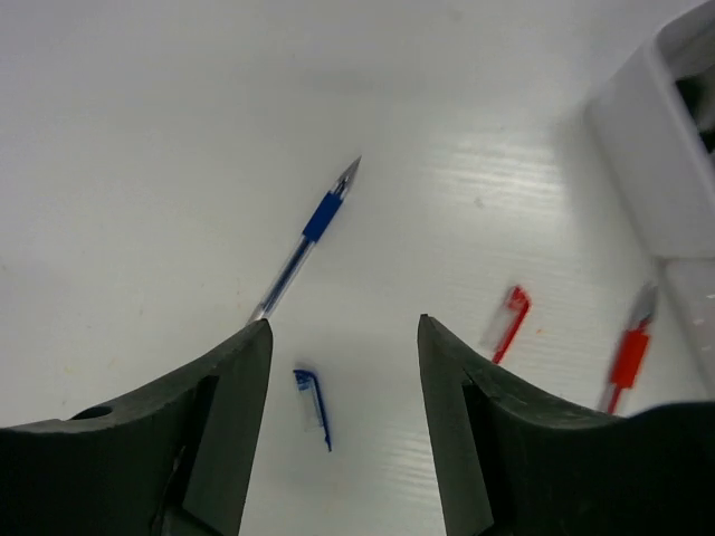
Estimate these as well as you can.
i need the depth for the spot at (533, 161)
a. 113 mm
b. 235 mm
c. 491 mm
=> b.
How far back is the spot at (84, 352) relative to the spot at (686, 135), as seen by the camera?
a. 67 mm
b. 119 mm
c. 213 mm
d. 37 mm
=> b.
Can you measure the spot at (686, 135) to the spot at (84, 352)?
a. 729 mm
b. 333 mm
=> b.
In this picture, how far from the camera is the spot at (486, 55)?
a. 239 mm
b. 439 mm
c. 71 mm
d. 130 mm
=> a.
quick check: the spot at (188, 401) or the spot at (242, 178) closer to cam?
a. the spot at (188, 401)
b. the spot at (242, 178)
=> a.
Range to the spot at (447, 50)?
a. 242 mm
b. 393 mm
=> a.
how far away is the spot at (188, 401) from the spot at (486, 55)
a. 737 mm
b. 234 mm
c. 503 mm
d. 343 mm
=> b.
